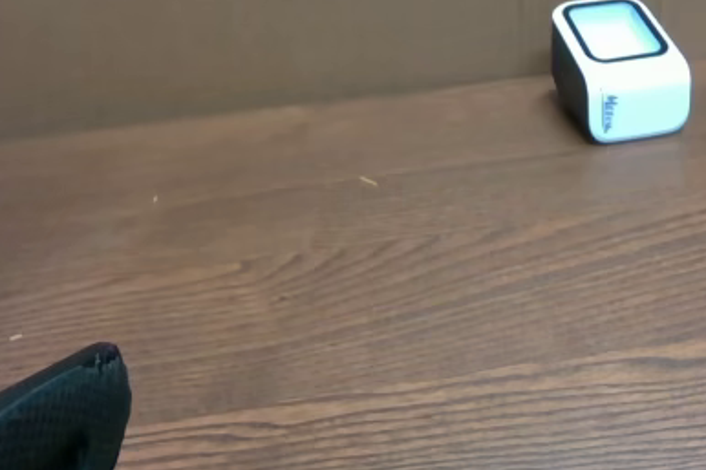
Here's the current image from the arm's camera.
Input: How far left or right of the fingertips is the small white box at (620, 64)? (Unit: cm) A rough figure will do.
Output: Right 15 cm
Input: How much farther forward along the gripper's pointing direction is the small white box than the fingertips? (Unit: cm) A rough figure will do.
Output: 40 cm
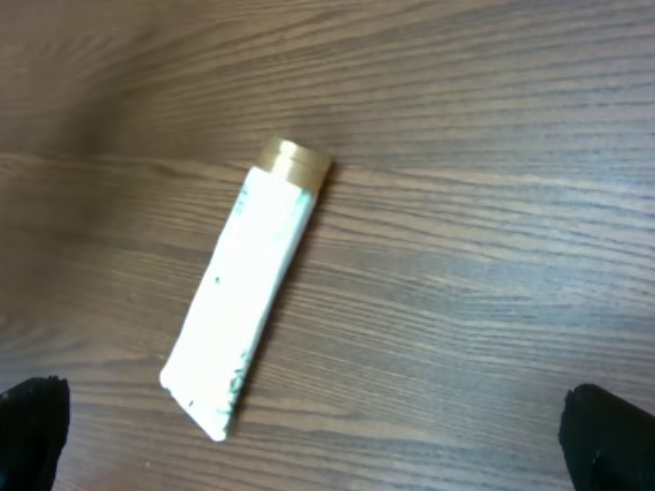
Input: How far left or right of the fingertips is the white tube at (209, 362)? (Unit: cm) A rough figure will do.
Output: Left 8 cm
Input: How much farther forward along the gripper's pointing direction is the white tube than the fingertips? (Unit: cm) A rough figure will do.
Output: 23 cm
